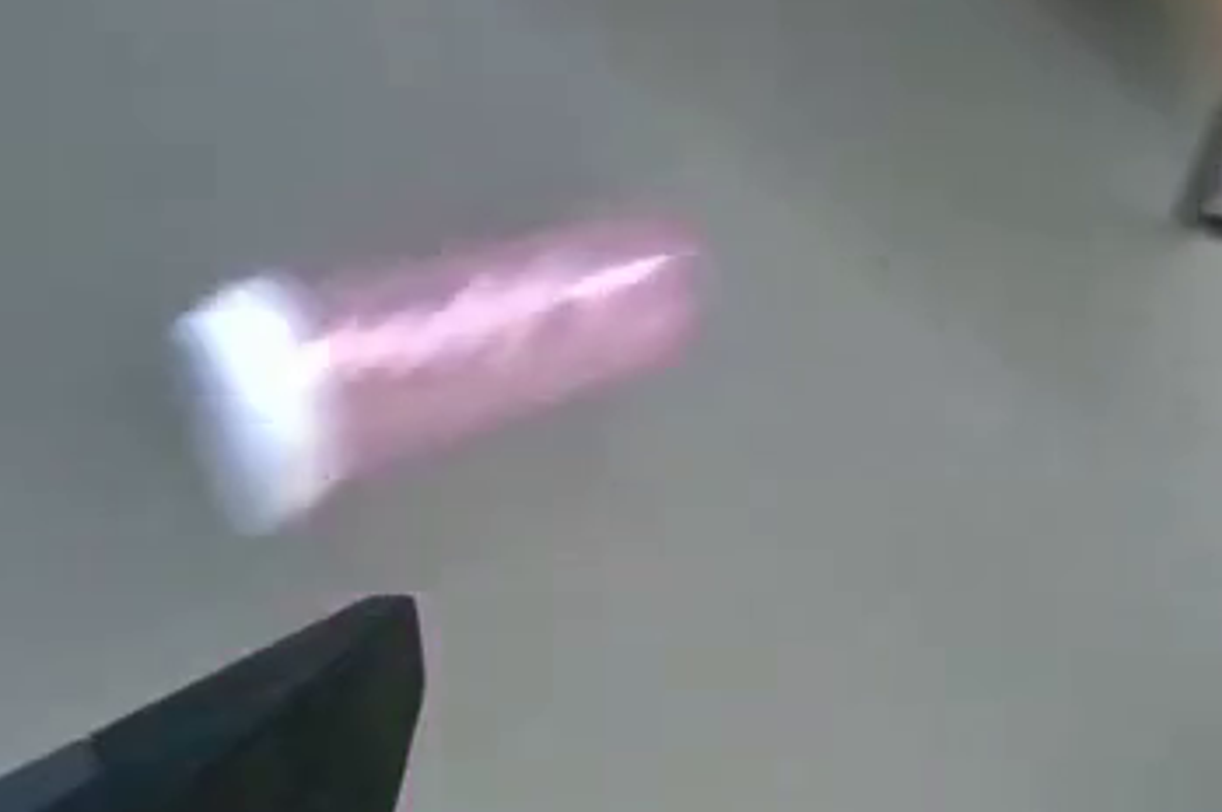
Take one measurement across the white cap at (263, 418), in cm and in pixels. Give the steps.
True span ≈ 3.2 cm
Opposite edges: (230, 287), (288, 518)
Span in pixels = √((288 - 230)² + (518 - 287)²) = 238 px
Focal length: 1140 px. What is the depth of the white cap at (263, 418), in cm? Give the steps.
Distance from the camera = focal length × true span / span in pixels = 1140 × 3.2 / 238 = 15.3 cm
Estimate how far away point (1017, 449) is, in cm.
23.1
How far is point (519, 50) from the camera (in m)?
0.153
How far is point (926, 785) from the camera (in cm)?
24.6
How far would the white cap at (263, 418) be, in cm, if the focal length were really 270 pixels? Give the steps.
Distance from the camera = focal length × true span / span in pixels = 270 × 3.2 / 238 = 3.6 cm
